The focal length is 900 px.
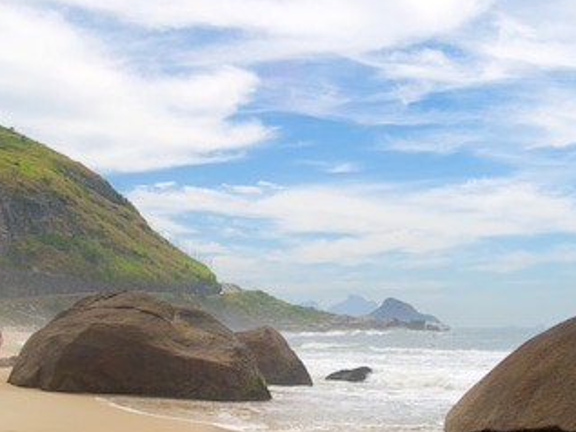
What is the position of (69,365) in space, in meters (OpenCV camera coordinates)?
(-4.21, 2.91, 17.06)

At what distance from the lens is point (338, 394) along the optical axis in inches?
835

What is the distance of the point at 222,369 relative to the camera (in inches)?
709

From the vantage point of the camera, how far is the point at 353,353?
4879 cm

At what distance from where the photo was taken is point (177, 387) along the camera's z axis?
17.6 metres

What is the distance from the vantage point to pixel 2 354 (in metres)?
37.7

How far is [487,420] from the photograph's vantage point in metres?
6.40

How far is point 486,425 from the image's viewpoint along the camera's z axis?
637cm

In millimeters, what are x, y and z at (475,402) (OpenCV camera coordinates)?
(1429, 1437, 6810)

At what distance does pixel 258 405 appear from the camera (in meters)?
17.7

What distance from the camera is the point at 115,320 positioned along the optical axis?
17.7m

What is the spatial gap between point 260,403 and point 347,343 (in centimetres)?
4660

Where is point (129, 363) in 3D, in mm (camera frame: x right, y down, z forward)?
(-3099, 2920, 17329)
